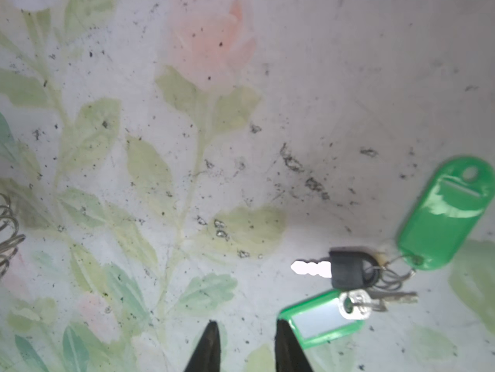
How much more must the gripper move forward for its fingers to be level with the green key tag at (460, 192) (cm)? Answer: ~3.2 cm.
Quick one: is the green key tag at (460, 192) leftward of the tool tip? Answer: No.
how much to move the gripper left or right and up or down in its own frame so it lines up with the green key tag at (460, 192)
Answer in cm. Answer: Right: 8.6 cm, up: 3.7 cm.
